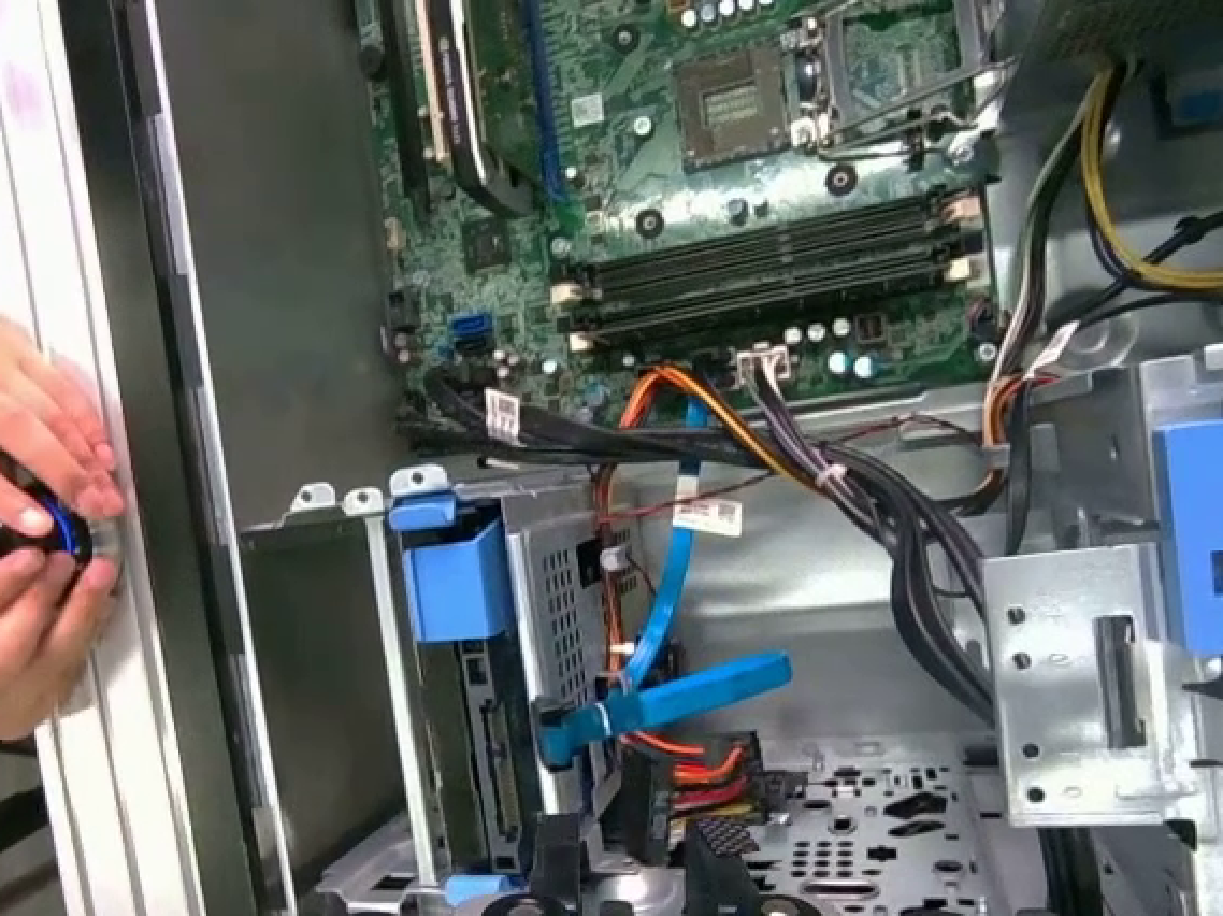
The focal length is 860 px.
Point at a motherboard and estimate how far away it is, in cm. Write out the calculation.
Location: (712, 188)
Opposite edges: (385, 210), (983, 210)
Size in pixels = 983 − 385 = 598 px
Actual size ≈ 24.4 cm
Depth = focal length × actual size / size in pixels = 860 × 24.4 / 598 = 35.1 cm
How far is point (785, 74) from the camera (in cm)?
32.4
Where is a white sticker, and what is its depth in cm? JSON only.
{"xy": [590, 108], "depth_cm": 34.9}
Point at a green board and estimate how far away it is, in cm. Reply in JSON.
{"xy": [637, 80], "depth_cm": 34.2}
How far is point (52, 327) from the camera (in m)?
0.47
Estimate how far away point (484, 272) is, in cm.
36.8
